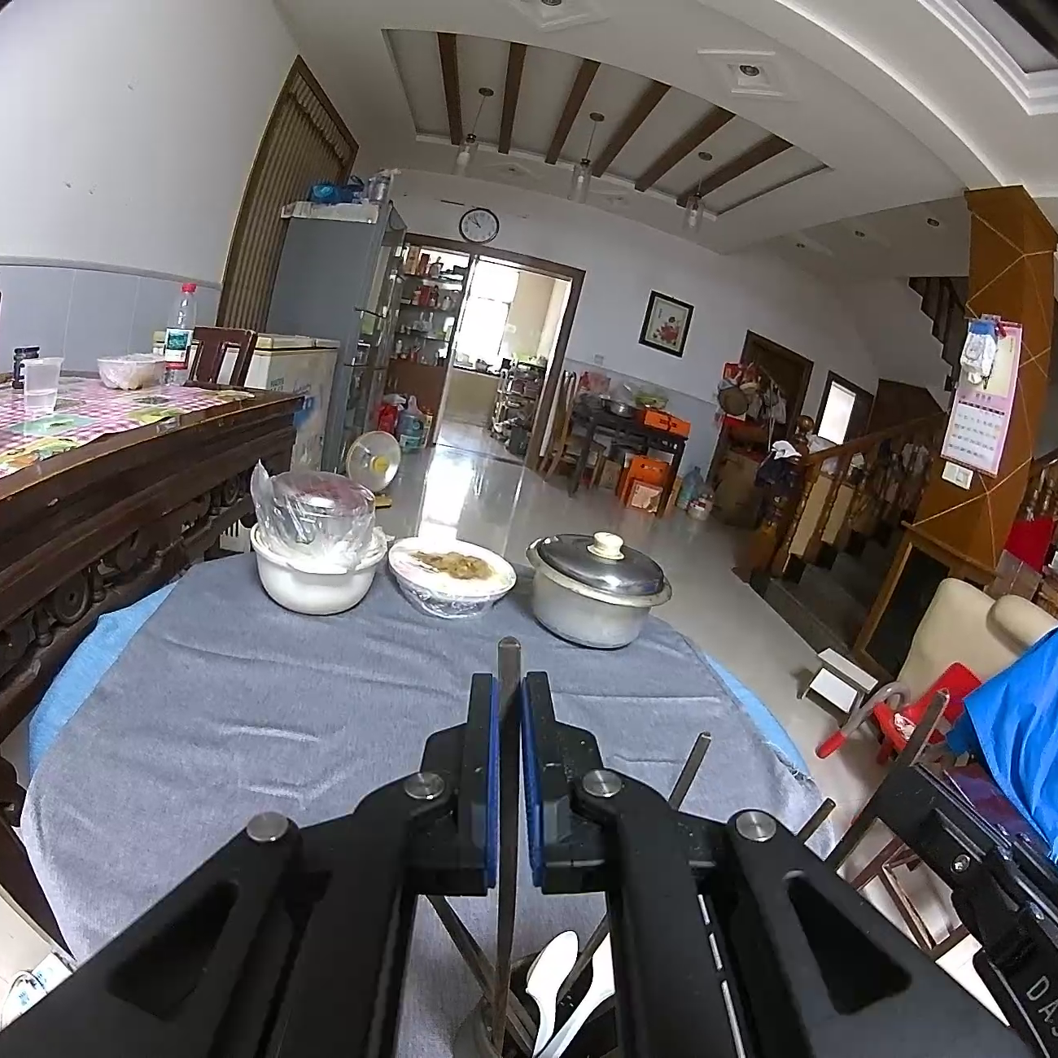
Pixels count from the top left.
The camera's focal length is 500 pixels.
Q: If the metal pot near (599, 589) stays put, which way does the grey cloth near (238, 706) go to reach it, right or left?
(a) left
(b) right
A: b
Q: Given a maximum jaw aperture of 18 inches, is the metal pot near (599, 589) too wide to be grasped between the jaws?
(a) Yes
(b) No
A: b
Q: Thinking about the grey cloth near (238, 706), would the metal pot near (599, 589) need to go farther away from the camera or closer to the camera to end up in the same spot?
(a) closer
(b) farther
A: a
